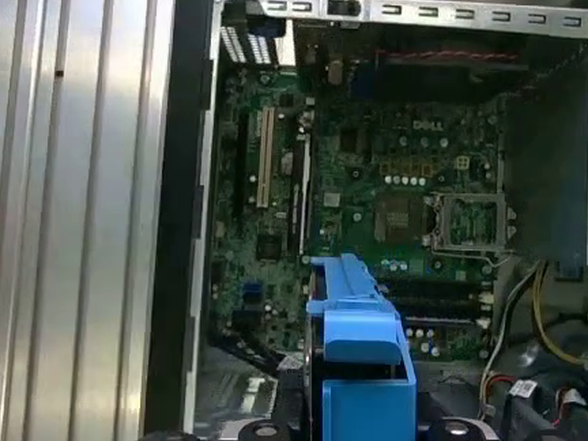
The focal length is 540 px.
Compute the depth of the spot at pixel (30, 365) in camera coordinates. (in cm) 49.7 centimeters
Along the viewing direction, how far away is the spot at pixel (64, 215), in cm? 49.7 centimeters
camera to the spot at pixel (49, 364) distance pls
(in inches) 19.5 inches
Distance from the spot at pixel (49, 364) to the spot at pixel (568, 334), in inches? 18.2 inches
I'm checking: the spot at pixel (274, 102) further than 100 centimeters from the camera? no
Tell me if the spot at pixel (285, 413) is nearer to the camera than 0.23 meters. yes
